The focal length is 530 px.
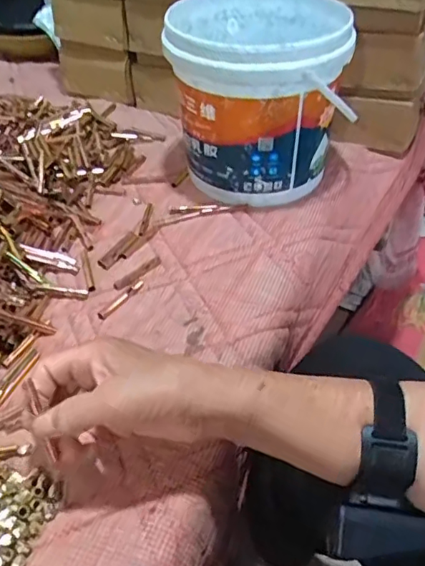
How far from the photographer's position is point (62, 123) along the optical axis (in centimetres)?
75.0

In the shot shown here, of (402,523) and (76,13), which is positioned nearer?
(402,523)

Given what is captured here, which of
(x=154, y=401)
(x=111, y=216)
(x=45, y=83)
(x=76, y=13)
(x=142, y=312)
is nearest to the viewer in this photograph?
(x=154, y=401)

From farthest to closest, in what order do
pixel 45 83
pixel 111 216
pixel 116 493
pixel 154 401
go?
pixel 45 83 > pixel 111 216 > pixel 116 493 > pixel 154 401

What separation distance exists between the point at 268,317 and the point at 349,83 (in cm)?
36.9

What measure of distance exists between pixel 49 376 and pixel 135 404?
72 mm

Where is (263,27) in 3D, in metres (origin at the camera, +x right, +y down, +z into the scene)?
(0.065, -0.326, 0.662)

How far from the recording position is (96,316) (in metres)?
0.51

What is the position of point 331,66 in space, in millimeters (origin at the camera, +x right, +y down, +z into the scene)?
(120, -219, 525)

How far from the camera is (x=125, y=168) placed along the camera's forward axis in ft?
2.29

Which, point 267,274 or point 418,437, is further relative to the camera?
point 267,274

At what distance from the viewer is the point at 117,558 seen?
35.5 cm

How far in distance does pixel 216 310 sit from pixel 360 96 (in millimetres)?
391

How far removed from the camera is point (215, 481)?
410mm

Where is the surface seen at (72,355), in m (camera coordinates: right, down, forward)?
(-0.095, 0.049, 0.371)

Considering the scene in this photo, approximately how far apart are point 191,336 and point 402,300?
2.665ft

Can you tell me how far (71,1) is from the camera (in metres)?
0.75

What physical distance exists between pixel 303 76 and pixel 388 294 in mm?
755

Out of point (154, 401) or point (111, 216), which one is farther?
point (111, 216)

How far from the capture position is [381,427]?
35.0 cm

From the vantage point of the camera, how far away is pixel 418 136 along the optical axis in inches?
30.10

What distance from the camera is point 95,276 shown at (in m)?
0.55

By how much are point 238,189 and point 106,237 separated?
16.3 centimetres
